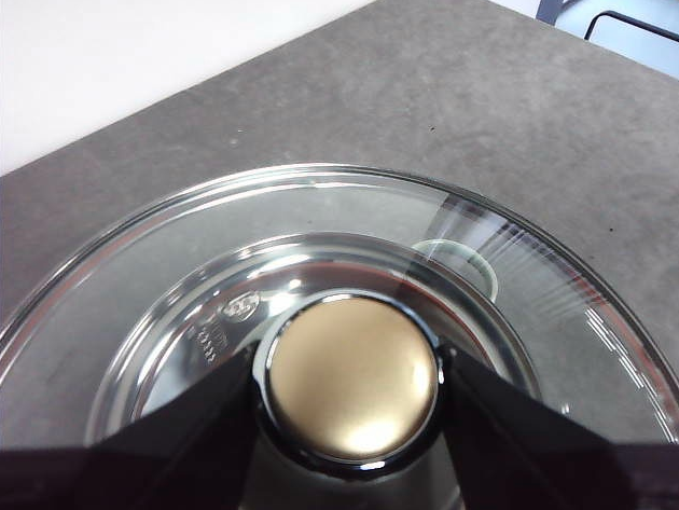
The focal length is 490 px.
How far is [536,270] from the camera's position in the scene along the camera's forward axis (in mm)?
192

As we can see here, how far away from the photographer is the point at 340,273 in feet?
0.674

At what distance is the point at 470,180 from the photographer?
581mm

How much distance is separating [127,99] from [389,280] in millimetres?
564

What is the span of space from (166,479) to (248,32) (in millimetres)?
737

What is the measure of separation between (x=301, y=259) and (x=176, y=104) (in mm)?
543

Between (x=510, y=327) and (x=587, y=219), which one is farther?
(x=587, y=219)

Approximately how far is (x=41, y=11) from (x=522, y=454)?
0.599 m

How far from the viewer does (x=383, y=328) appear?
115mm

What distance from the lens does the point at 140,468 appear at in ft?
0.238

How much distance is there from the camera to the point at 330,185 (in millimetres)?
220

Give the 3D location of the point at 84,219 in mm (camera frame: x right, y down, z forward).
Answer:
(-272, -38, 532)

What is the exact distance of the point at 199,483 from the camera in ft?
0.302

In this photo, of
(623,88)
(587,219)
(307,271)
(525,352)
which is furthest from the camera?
(623,88)

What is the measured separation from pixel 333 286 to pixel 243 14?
24.16 inches

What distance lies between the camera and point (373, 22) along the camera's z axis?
0.828m

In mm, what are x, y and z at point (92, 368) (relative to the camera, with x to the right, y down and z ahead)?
(-89, 41, 180)

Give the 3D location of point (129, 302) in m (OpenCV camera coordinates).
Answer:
(-0.080, 0.018, 0.189)

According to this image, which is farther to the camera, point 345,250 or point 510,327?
point 345,250

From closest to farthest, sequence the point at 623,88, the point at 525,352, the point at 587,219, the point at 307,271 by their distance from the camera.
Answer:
the point at 525,352 → the point at 307,271 → the point at 587,219 → the point at 623,88

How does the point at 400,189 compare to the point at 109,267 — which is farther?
the point at 400,189

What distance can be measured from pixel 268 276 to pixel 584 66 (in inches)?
29.10

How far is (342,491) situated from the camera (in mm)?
118
